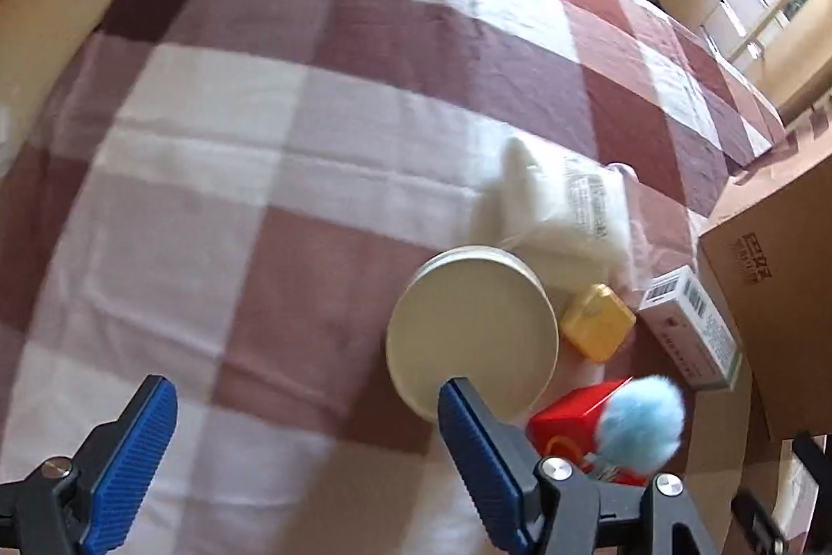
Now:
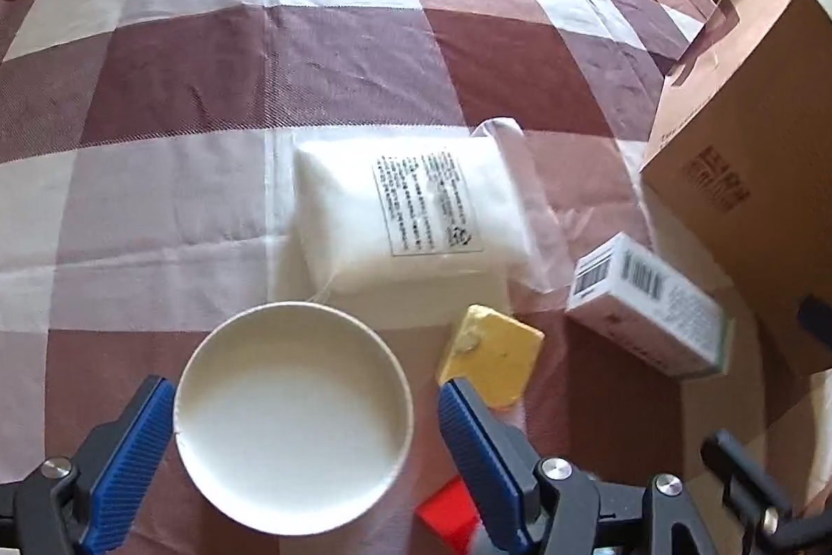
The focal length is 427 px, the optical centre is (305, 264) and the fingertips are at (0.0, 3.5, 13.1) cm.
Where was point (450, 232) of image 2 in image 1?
[597, 225]
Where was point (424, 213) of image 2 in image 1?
[586, 207]
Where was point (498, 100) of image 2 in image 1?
[619, 151]
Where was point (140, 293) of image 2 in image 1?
[360, 199]
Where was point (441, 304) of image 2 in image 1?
[570, 276]
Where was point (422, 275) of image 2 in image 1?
[569, 250]
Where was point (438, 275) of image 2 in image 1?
[577, 253]
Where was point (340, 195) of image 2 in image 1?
[544, 177]
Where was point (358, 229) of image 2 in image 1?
[553, 203]
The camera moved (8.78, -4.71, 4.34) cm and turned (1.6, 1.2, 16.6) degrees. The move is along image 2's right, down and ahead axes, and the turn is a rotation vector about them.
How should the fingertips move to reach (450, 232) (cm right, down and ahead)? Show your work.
Same point in image 1: (597, 225)
Lens distortion: too large to triangulate
Depth by eye: about 15.2 cm
Right of the camera: about 5.4 cm
Down from the camera: about -1.2 cm
Offset = (right, down, depth) - fingertips = (5.4, -1.2, 15.2) - (0.0, 3.5, 13.1) = (5.4, -4.7, 2.1) cm
Between the fingers? no
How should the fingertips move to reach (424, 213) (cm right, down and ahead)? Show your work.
Same point in image 1: (586, 207)
Lens distortion: too large to triangulate
Depth by eye: about 15.2 cm
Right of the camera: about 4.4 cm
Down from the camera: about -1.9 cm
Offset = (right, down, depth) - fingertips = (4.4, -1.9, 15.2) - (0.0, 3.5, 13.1) = (4.4, -5.4, 2.1) cm
Between the fingers? no
